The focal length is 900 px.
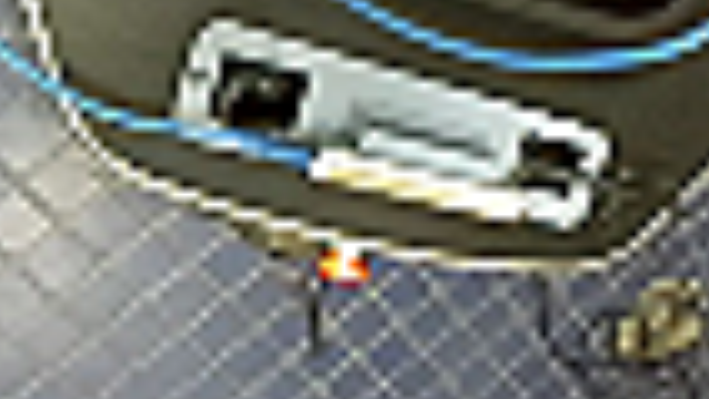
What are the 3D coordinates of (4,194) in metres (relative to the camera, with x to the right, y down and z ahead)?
(-0.282, -0.005, 0.732)

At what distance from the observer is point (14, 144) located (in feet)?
2.351

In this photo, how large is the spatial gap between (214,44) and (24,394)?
1.807 feet

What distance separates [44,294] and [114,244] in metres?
0.072

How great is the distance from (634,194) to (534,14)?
0.137 m

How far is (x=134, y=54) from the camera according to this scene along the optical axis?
37.1 centimetres

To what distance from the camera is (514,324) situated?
98.4cm

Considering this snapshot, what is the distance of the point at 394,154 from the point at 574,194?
0.406 feet

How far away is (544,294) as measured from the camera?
0.971 meters

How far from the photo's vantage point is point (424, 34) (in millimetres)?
316

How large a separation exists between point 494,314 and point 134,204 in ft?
1.333

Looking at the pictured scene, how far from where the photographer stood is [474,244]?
457 millimetres

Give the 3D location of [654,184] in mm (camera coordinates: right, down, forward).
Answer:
(165, -9, 489)

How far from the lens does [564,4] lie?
403 millimetres

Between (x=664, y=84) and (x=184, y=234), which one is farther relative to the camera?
(x=184, y=234)

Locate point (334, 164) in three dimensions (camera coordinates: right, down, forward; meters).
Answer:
(-0.008, -0.015, 0.381)

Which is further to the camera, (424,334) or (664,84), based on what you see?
(424,334)

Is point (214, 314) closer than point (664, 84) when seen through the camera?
No

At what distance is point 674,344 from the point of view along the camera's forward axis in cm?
107.5

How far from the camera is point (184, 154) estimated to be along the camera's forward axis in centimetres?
39.1

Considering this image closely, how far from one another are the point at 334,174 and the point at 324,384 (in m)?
0.581
